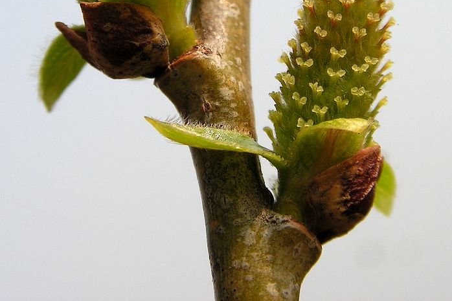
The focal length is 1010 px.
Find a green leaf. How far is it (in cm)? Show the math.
Location: (214, 139)
Endpoints: (147, 121), (285, 162)
Apparent size = sqrt((285 - 147)^2 + (162 - 121)^2) = 144 px
Real size ≈ 1.1 cm
Depth = focal length * real size / apparent size = 1010 * 1.1 / 144 = 7.7 cm
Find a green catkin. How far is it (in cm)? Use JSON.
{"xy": [335, 48], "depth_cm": 8.0}
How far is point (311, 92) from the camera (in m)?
0.080
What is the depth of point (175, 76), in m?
0.086
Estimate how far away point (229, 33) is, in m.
0.092
